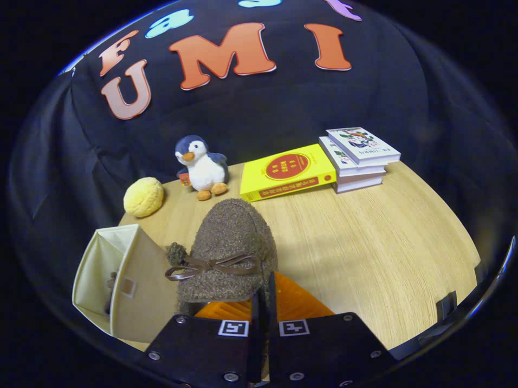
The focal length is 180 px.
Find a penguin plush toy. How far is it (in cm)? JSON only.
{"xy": [200, 166], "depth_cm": 50.6}
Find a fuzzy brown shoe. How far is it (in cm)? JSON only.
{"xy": [230, 246], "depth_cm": 14.0}
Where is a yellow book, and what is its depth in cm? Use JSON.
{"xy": [287, 172], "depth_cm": 47.6}
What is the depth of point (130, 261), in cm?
20.3
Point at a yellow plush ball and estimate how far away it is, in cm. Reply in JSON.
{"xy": [143, 197], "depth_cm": 49.7}
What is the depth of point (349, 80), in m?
0.452
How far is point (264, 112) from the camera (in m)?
0.574
